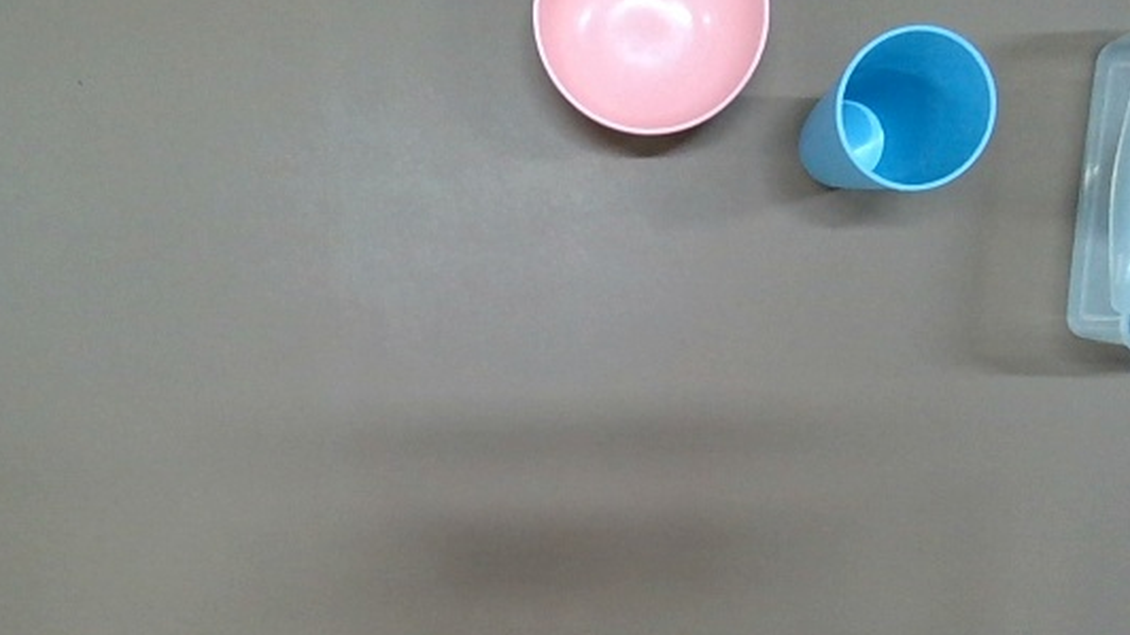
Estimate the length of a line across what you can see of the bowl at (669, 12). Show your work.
Actual span ~ 13.5 cm
Endpoints: (534, 12), (767, 12)
Span in the image = 767 - 534 = 233 px
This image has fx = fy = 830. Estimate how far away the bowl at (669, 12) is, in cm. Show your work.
Distance from the camera = focal length * actual span / span in the image = 830 * 13.5 / 233 = 48.1 cm
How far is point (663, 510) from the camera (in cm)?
55.2
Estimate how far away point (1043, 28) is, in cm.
51.4
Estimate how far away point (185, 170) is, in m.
0.530
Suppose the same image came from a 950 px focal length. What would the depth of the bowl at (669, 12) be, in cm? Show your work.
Distance from the camera = focal length * actual span / span in the image = 950 * 13.5 / 233 = 55.0 cm
